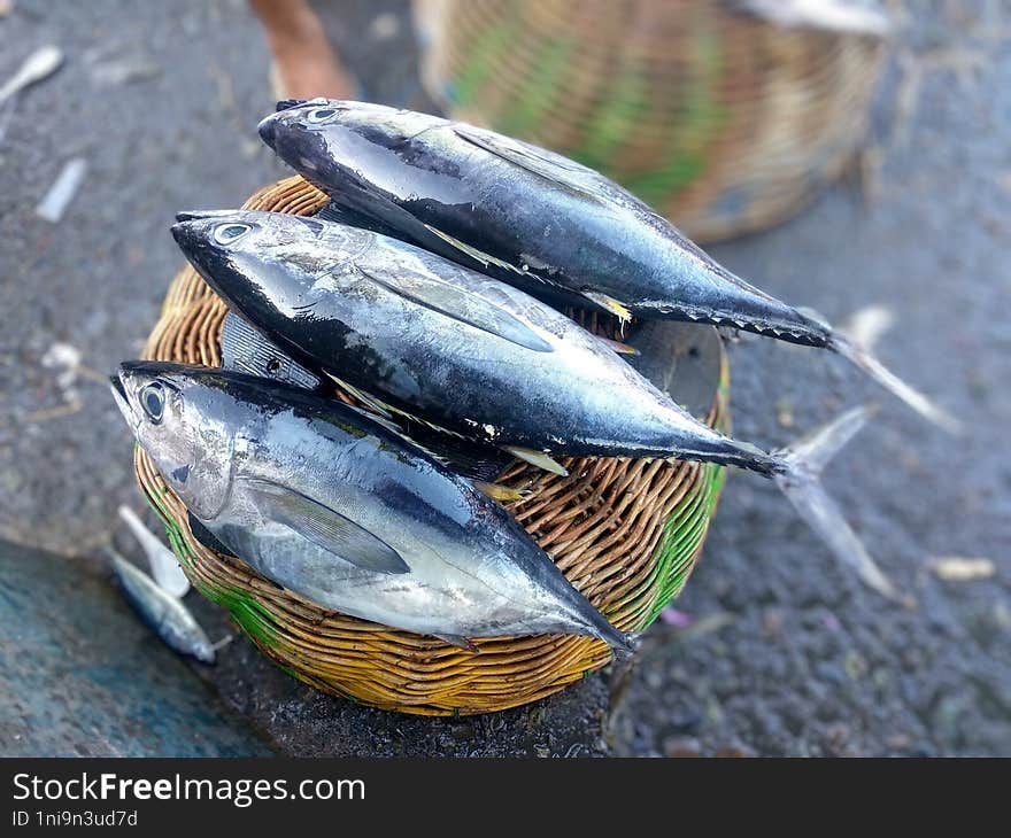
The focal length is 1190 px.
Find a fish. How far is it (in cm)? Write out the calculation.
Pixel: (477, 354)
Edges: (172, 227), (890, 589)
Span in pixels = √((890 - 172)² + (589 - 227)²) = 804 px
Physical span ≈ 51.0 cm
Depth = focal length × physical span / span in pixels = 1190 × 51.0 / 804 = 75.5 cm
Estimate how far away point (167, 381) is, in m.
0.774
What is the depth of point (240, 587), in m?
0.805
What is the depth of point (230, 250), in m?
0.778
